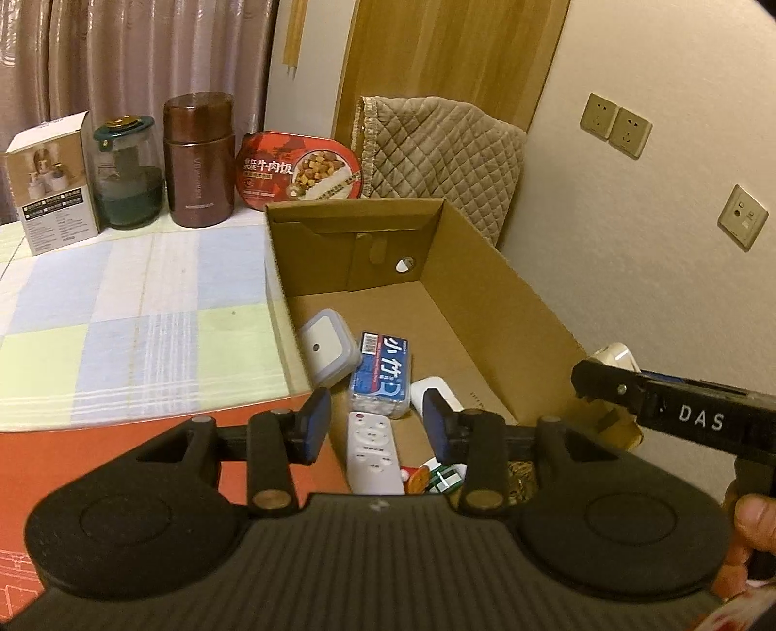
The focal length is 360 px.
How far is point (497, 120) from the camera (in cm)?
69.0
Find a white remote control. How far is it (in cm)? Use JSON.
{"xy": [373, 463], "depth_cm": 27.0}
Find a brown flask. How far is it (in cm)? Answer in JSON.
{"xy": [198, 121], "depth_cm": 40.2}
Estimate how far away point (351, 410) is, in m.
0.33
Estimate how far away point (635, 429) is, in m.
0.21
